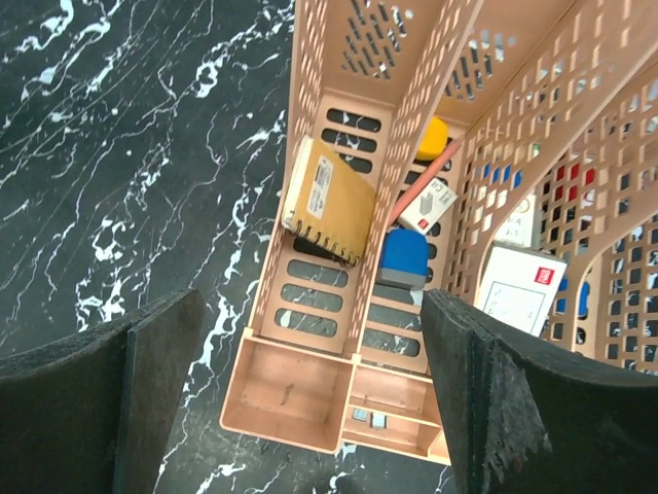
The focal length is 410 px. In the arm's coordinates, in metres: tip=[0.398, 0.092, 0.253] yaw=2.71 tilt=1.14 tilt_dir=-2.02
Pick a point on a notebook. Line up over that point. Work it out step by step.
Notebook: pixel (330, 200)
Spot straight below the gripper: (303, 332)
Gap right in the picture ≈ 0.021 m
Gap up in the picture ≈ 0.105 m
Picture right, in the arm's axes = (cos(yaw), sin(yaw)) = (cos(2.71), sin(2.71)) = (-0.908, 0.418)
Picture up, in the arm's axes = (-sin(yaw), cos(yaw)) = (-0.418, -0.908)
Move = gap right · picture right + gap up · picture up = 0.021 · (-0.908, 0.418) + 0.105 · (-0.418, -0.908) = (-0.063, -0.087) m
Goal = tip + move = (0.398, 0.092) + (-0.063, -0.087) = (0.335, 0.005) m
Distance to move = √((-0.063)² + (-0.087)²) = 0.107 m
Already lined up (within 0.02 m)? 0.107 ≥ 0.02, so no
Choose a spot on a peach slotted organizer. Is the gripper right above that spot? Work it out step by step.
Peach slotted organizer: pixel (545, 84)
Spot straight below the gripper: (303, 332)
Gap right in the picture ≈ 0.160 m
Gap up in the picture ≈ 0.154 m
Picture right, in the arm's axes = (cos(yaw), sin(yaw)) = (cos(2.71), sin(2.71)) = (-0.908, 0.418)
Picture up, in the arm's axes = (-sin(yaw), cos(yaw)) = (-0.418, -0.908)
Move = gap right · picture right + gap up · picture up = 0.160 · (-0.908, 0.418) + 0.154 · (-0.418, -0.908) = (-0.210, -0.073) m
Goal = tip + move = (0.398, 0.092) + (-0.210, -0.073) = (0.188, 0.019) m
Distance to move = √((-0.210)² + (-0.073)²) = 0.222 m
Lined up (within 0.02 m)? 0.222 ≥ 0.02, so no
